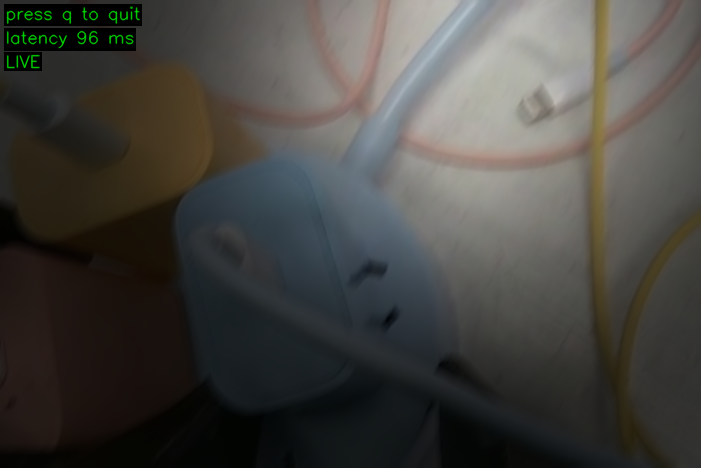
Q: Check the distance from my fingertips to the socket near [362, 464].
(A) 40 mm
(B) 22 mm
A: (B)
